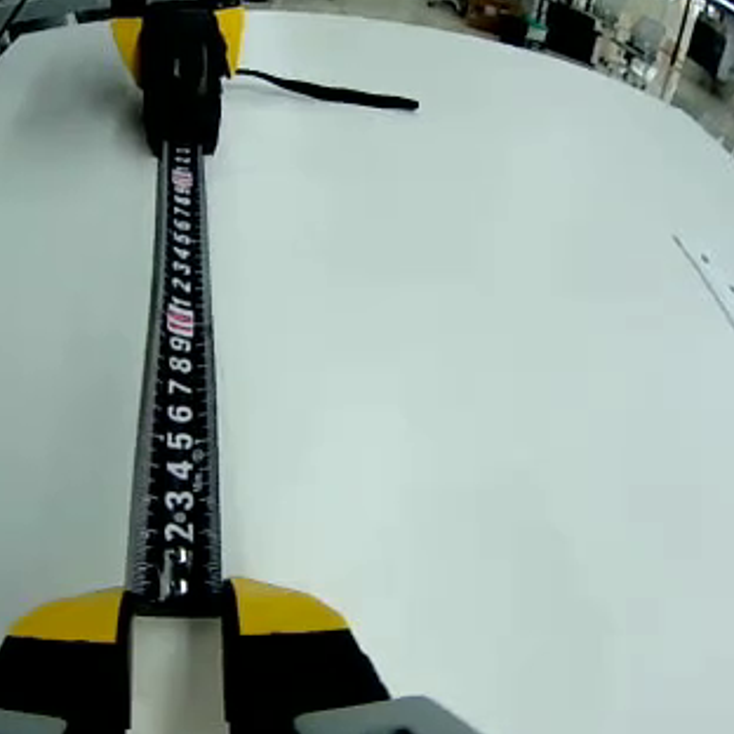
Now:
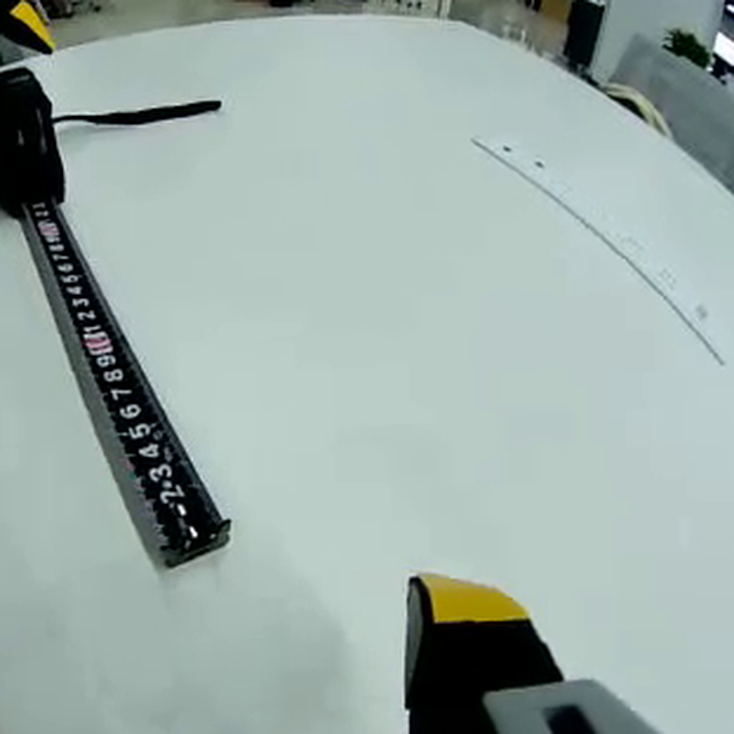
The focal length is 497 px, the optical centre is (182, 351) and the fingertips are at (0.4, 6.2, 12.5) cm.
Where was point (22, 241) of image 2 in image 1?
[152, 183]
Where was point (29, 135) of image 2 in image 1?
[188, 69]
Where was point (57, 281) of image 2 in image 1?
[168, 236]
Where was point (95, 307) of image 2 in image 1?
[195, 278]
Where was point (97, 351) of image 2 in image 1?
[175, 329]
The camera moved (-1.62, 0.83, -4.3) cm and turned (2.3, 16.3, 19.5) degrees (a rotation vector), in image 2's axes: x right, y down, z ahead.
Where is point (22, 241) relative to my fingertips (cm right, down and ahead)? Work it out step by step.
In image 1: (152, 183)
Lens distortion: too large to triangulate
Depth ≈ 28.4 cm
Right of the camera ≈ -9.7 cm
Down from the camera ≈ -6.7 cm
From the fingertips = (right, down, depth) − fingertips = (-9.7, -6.7, 28.4) − (0.4, 6.2, 12.5) = (-10.1, -12.9, 15.9) cm
Between the fingers? no
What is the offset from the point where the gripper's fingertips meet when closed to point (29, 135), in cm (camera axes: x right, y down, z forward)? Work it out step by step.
In image 1: (188, 69)
Lens distortion: too large to triangulate
Depth ≈ 26.8 cm
Right of the camera ≈ -9.2 cm
Down from the camera ≈ -13.0 cm
From the fingertips = (right, down, depth) − fingertips = (-9.2, -13.0, 26.8) − (0.4, 6.2, 12.5) = (-9.6, -19.2, 14.3) cm
Between the fingers? no
